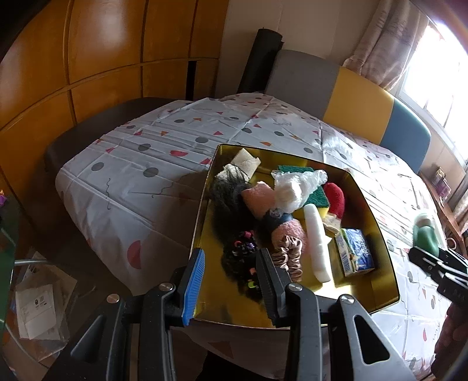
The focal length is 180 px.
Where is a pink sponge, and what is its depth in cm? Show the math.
Pixel: (259, 196)
Edge pixels: (252, 186), (268, 210)
Apparent span = sqrt((268 - 252)^2 + (210 - 186)^2) = 29 px
Physical span ≈ 3.9 cm
Distance = focal length * physical span / apparent span = 180 * 3.9 / 29 = 24.2 cm
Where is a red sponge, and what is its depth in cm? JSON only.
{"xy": [335, 199], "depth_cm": 27.1}
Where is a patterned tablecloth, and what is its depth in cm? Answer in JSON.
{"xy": [152, 182], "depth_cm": 28.5}
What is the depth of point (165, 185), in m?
0.283
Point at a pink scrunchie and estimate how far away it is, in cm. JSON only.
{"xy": [288, 258], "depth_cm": 18.2}
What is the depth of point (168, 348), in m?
0.044
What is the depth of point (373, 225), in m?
0.226
